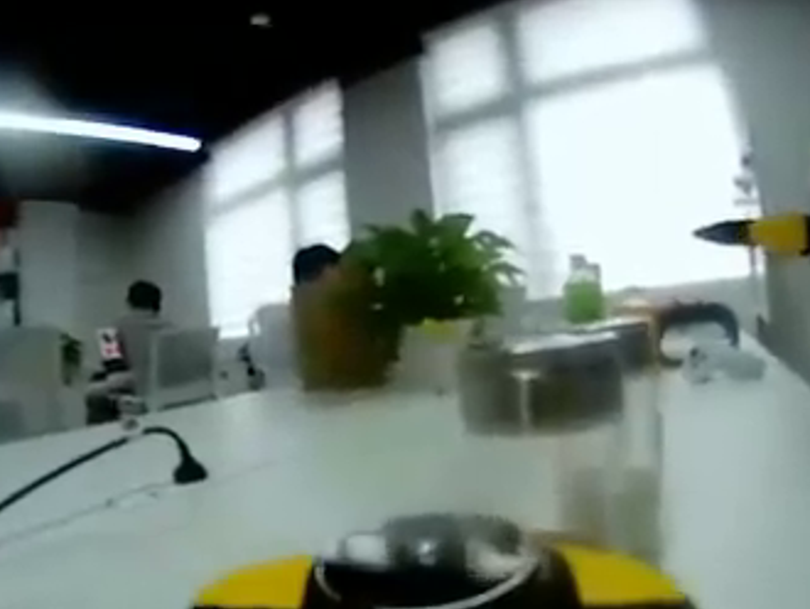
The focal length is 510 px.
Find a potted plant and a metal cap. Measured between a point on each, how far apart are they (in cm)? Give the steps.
Potted plant: pixel (438, 271), depth ≈ 99.0 cm
Metal cap: pixel (553, 381), depth ≈ 14.6 cm
Difference in the image plane ≈ 13.9 cm
Depth difference = 99.0 - 14.6 = 84.4 cm
Total distance = sqrt(difference in the image plane^2 + depth difference^2) = sqrt(13.9^2 + 84.4^2) = 85.5 cm
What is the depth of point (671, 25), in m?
2.131
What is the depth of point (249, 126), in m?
3.783
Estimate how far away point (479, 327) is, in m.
1.065
